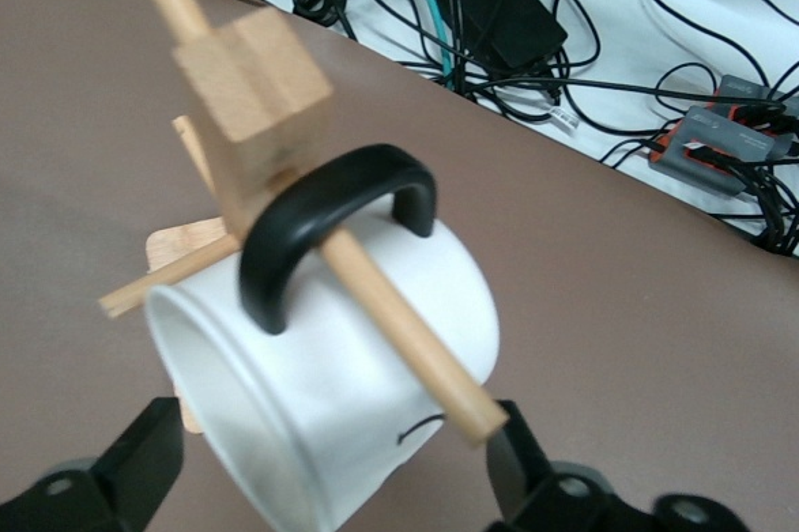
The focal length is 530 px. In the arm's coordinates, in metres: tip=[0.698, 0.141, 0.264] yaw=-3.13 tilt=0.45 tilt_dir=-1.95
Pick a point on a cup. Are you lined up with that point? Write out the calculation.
Cup: pixel (335, 374)
Spot straight below the gripper: (334, 429)
Error right in the image ≈ -0.004 m
Error up in the image ≈ 0.014 m
Image right, in the arm's axes = (cos(yaw), sin(yaw)) = (cos(-3.13), sin(-3.13)) = (-1.000, -0.012)
Image up, in the arm's axes = (-sin(yaw), cos(yaw)) = (0.012, -1.000)
Move = error right * image right + error up * image up = -0.004 * (-1.000, -0.012) + 0.014 * (0.012, -1.000) = (0.004, -0.014) m
Target = tip + move = (0.698, 0.141) + (0.004, -0.014) = (0.702, 0.127) m
Distance to move = sqrt(0.004^2 + (-0.014)^2) = 0.015 m
Lined up (within 0.02 m)? 0.015 < 0.02, so yes
